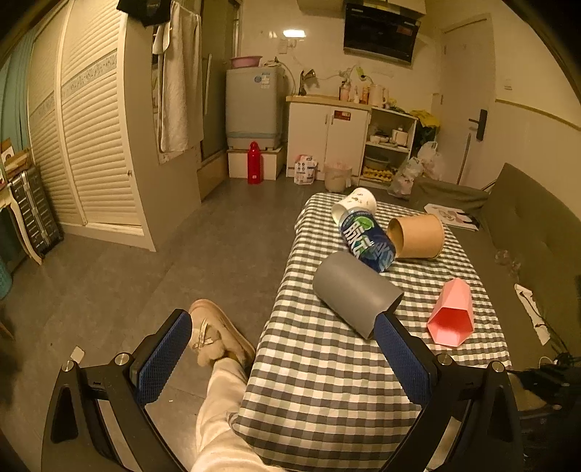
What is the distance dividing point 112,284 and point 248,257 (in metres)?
0.76

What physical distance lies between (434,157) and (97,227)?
9.367 ft

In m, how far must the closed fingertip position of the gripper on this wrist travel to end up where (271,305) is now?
0.81

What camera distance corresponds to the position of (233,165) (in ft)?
6.49

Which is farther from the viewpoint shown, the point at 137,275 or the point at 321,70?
the point at 321,70

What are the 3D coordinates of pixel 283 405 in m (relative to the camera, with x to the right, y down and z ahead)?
(0.002, 0.154, 0.181)

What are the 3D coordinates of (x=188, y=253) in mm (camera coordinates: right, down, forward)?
(-510, 26, 1145)

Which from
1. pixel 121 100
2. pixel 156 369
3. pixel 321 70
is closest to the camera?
pixel 156 369

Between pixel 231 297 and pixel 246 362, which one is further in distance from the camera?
pixel 231 297

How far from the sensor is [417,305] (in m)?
0.28

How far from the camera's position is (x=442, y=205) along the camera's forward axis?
1048 millimetres

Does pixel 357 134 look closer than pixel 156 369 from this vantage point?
No

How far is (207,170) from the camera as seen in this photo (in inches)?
65.33

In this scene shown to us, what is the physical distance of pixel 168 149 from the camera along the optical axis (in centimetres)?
104.6

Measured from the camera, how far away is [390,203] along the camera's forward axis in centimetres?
174.7

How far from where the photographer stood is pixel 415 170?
5.663ft

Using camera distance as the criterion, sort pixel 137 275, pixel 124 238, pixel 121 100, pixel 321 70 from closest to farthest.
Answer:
pixel 121 100
pixel 137 275
pixel 124 238
pixel 321 70

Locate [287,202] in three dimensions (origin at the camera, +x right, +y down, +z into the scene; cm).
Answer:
(3.9, -34.4, 165.9)

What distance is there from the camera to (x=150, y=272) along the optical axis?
3.293 ft

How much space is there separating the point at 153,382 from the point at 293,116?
2.07 metres

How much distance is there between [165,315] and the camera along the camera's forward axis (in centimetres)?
82.1

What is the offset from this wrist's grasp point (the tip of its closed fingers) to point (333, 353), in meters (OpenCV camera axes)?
(0.058, 0.083, 0.098)

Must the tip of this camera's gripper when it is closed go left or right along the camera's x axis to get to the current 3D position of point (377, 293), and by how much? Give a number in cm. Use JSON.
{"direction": "right", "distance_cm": 10.2}

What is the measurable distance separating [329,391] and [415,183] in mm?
1253

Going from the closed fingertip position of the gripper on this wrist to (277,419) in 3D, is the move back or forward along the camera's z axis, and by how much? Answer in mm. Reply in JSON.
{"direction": "forward", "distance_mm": 37}

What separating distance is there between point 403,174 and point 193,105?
185.1 centimetres

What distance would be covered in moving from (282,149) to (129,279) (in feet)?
5.62
